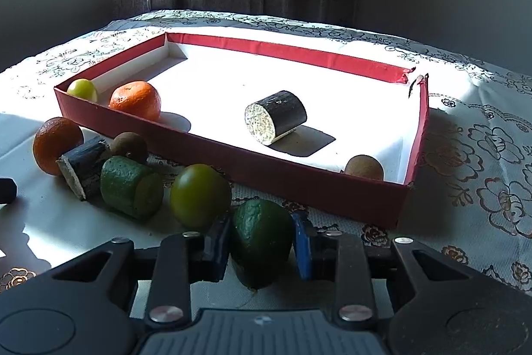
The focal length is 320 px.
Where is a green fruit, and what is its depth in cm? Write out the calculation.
Location: (200, 194)
Endpoints: (175, 218), (221, 175)
Apparent span = √((221 − 175)² + (218 − 175)²) = 63 px
Physical span ≈ 3.5 cm
Depth = focal length × physical span ÷ apparent span = 320 × 3.5 ÷ 63 = 17.8 cm
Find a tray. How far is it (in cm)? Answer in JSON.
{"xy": [363, 106], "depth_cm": 29.7}
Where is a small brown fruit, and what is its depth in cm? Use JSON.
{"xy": [361, 166], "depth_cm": 19.3}
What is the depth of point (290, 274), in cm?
15.6
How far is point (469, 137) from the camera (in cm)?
26.5
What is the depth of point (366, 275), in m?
0.071
